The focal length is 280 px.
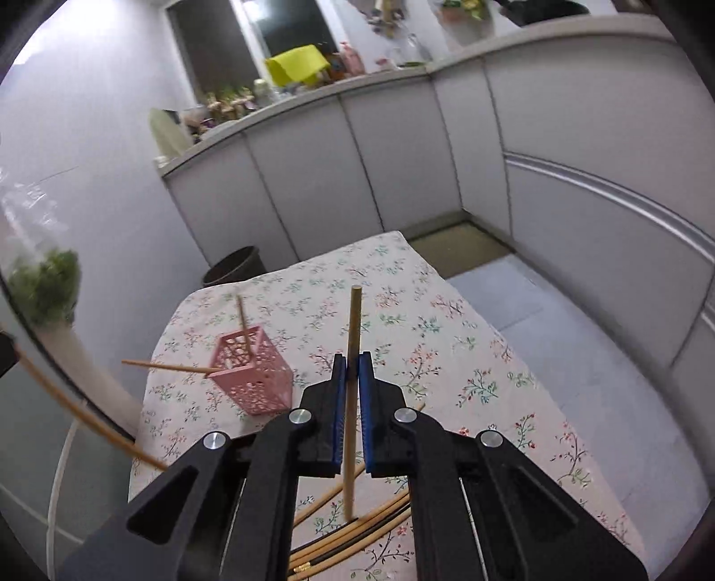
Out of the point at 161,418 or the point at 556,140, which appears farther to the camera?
the point at 556,140

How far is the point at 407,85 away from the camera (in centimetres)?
85.3

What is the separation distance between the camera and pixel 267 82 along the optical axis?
119.7 centimetres

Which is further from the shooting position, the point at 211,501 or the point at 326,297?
the point at 326,297

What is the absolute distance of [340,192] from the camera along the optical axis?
1075 millimetres

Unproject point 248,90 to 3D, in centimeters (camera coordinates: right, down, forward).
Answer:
(-62.1, -122.4, 120.7)

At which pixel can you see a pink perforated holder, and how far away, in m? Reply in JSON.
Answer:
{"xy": [253, 376], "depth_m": 0.289}

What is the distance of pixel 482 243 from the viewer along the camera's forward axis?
1061 millimetres

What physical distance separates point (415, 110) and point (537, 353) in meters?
0.99

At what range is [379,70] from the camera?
1.17 meters

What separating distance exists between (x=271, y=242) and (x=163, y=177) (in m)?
0.58

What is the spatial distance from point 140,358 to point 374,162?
1.07 meters

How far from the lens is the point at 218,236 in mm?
1079

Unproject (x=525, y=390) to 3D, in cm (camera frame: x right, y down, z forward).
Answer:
(18.9, 10.2, 24.7)

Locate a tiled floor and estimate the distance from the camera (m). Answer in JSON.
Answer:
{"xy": [581, 358], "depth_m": 0.516}

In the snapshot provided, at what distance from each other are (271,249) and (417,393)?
101.0 cm

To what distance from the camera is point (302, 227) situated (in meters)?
1.13

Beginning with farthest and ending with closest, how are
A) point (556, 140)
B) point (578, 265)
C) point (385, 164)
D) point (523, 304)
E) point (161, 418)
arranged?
1. point (385, 164)
2. point (523, 304)
3. point (578, 265)
4. point (556, 140)
5. point (161, 418)

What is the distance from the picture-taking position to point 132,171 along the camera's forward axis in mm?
684
